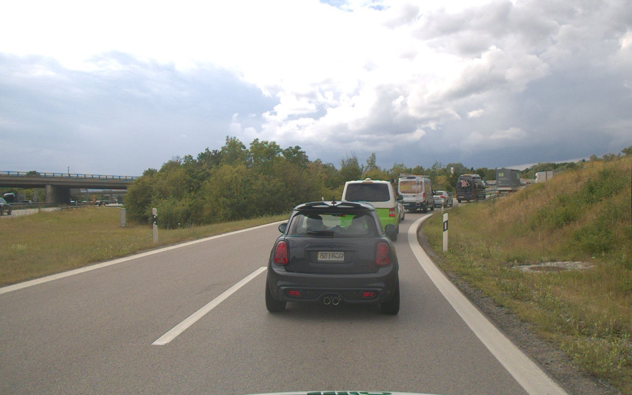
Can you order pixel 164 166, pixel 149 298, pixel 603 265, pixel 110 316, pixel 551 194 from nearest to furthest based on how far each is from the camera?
1. pixel 110 316
2. pixel 149 298
3. pixel 603 265
4. pixel 551 194
5. pixel 164 166

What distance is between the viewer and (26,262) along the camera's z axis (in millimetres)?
12441

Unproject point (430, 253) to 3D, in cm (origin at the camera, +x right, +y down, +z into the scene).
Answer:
(295, 154, 1435)

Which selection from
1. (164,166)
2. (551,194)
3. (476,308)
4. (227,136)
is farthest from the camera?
(227,136)

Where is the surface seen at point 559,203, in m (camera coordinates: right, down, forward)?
(9.18, 0.33, 20.48)

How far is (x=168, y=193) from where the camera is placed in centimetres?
4438

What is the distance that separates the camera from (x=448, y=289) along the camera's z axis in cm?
897

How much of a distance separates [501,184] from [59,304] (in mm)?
71919

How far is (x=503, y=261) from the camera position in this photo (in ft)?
40.9

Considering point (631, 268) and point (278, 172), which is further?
point (278, 172)

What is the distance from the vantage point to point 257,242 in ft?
55.6

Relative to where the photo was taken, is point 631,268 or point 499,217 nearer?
point 631,268

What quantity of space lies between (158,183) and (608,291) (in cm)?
3756

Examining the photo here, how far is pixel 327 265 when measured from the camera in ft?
21.2

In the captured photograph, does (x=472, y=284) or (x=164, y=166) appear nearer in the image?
(x=472, y=284)

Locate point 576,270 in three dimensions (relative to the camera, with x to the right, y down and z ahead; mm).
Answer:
(4812, 1361, 10028)

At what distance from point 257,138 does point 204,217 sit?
20.0 m

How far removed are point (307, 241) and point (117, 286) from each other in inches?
160

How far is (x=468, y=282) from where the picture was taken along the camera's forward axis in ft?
31.5

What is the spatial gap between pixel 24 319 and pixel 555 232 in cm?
1441

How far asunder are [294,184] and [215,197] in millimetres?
7655

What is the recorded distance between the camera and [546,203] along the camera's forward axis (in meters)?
21.7

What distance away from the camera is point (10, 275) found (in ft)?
33.4
